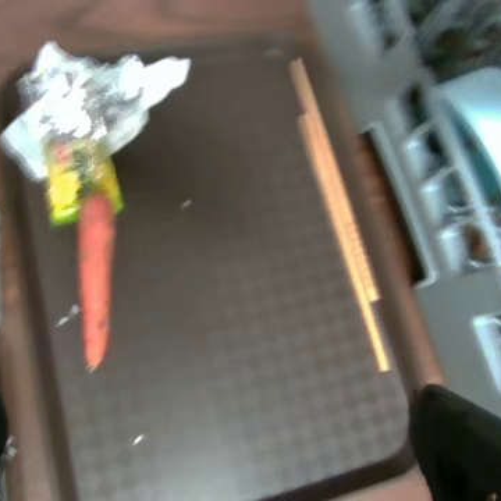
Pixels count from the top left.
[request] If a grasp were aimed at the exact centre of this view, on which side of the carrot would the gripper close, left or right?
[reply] right
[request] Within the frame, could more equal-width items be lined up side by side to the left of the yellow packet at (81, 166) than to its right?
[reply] no
